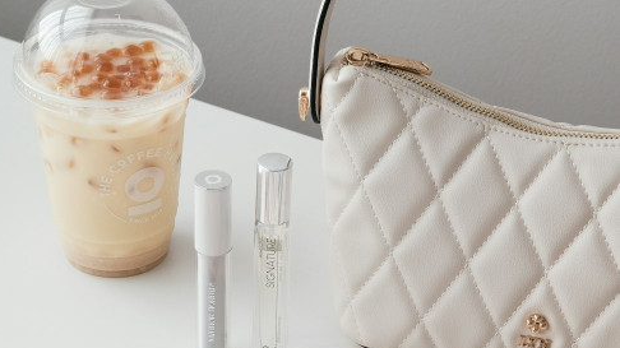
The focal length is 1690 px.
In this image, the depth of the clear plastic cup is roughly 35.3 inches.
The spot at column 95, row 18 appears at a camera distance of 36.3 inches.
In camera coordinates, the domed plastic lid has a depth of 36.3 inches.
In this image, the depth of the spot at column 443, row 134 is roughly 33.7 inches.
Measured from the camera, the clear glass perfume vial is 34.7 inches away.
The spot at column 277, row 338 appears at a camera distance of 35.5 inches.
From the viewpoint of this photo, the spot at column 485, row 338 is 34.8 inches away.
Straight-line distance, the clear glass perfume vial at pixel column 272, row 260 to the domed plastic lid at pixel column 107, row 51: 5.9 inches.
